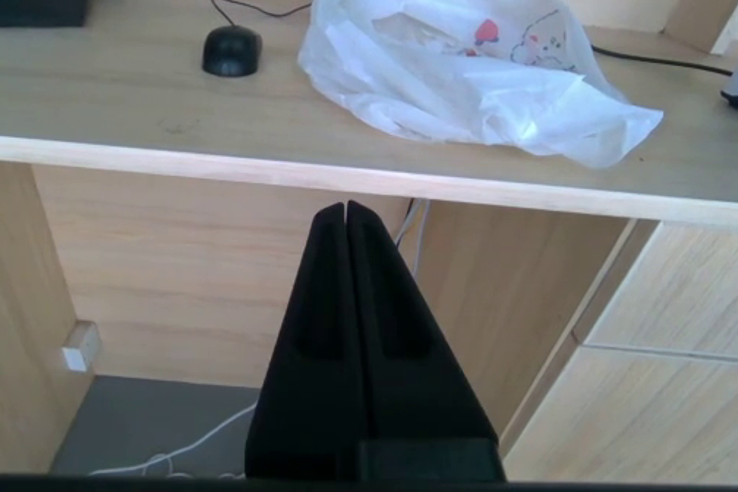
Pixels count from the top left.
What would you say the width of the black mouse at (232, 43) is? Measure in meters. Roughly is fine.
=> Around 0.05 meters.
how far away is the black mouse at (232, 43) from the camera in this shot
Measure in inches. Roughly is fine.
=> Around 17 inches.
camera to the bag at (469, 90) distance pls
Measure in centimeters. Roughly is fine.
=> Around 27 centimeters.
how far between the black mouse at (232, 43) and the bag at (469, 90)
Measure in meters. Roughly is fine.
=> Around 0.23 meters.
